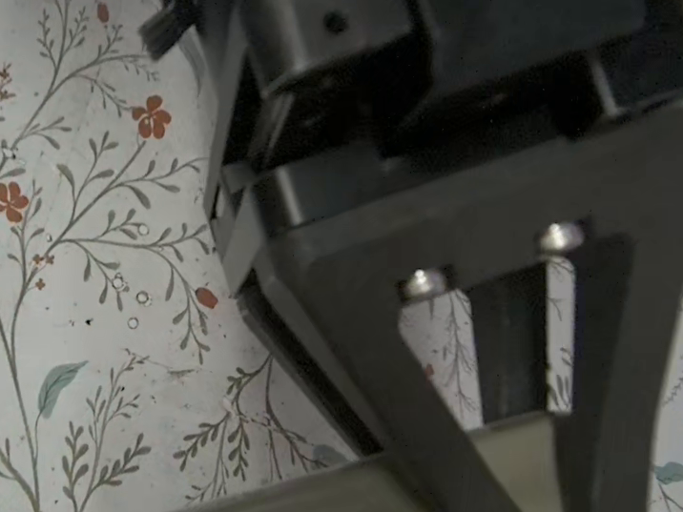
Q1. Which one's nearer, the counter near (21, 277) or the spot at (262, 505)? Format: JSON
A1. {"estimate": "spot at (262, 505)"}

